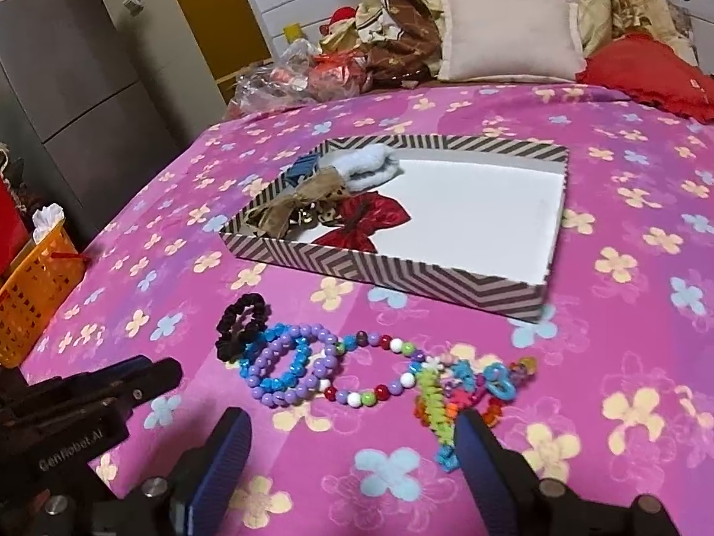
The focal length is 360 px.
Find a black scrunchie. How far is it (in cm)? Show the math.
Position in the image: (225, 345)
Edge pixels: (217, 351), (264, 299)
Size in the image = √((264 - 217)² + (351 - 299)²) = 70 px
Actual size ≈ 6.1 cm
Depth = focal length × actual size / size in the image = 360 × 6.1 / 70 = 31.4 cm
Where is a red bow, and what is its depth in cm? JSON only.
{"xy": [370, 212], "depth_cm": 34.8}
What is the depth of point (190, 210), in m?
0.560
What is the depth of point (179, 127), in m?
1.596
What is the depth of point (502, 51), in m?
0.681
